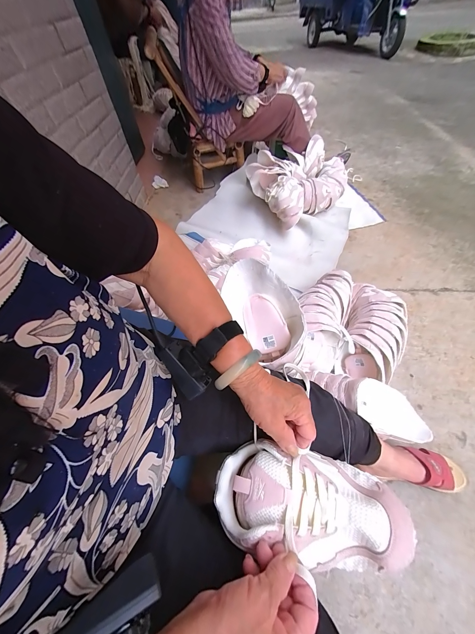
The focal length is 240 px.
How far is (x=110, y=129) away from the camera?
102.9 centimetres

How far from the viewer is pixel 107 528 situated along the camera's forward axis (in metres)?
0.220

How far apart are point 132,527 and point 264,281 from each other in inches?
15.16

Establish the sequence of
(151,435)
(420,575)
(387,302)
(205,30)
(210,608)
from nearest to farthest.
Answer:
(210,608) < (151,435) < (420,575) < (387,302) < (205,30)

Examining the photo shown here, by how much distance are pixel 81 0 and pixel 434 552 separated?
236.1 centimetres

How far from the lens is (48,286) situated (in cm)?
17.4

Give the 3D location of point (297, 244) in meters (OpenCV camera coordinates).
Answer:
(0.282, -0.342, 1.137)

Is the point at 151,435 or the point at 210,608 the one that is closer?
the point at 210,608

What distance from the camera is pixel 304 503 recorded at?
0.894 feet

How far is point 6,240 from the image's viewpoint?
0.151m

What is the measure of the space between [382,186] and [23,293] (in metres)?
1.708

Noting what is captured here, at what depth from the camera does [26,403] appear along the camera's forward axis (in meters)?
0.165

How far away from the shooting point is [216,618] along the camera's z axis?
181mm

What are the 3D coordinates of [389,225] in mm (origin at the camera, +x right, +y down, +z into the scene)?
(739, -443, 1168)

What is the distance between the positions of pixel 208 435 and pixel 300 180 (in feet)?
3.927

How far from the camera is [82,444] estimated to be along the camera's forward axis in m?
0.187

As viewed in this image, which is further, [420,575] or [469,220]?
[469,220]

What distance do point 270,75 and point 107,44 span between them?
89.1 centimetres

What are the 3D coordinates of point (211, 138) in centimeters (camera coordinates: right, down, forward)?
(-12.6, -87.6, 118.4)

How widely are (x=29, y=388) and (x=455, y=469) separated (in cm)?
85.4

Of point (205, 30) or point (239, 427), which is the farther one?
point (205, 30)

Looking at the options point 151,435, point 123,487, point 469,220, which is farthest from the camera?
point 469,220

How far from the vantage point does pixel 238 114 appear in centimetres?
110.2
